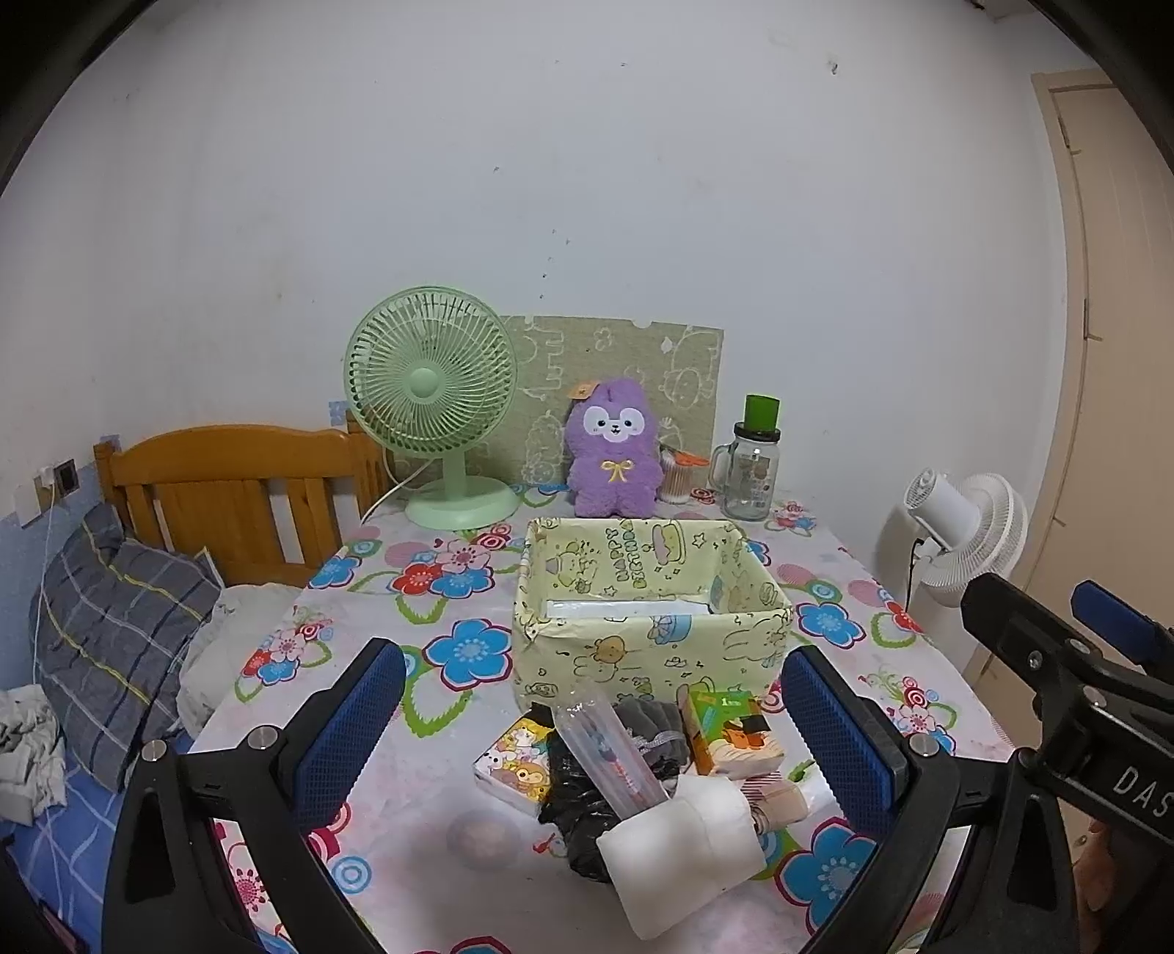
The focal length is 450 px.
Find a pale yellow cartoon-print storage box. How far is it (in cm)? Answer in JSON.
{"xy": [698, 561], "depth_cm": 43.0}
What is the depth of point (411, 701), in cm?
31.9
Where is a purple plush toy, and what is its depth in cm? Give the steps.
Position in the image: (617, 475)
Opposite edges: (571, 451), (657, 446)
Size in pixels = √((657 - 571)² + (451 - 446)²) = 86 px
True size ≈ 12.8 cm
Distance = focal length × true size / size in pixels = 450 × 12.8 / 86 = 67.0 cm
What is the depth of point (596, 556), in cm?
42.2
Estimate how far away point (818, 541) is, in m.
0.604
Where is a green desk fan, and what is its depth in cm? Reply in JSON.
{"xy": [430, 359], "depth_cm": 46.7}
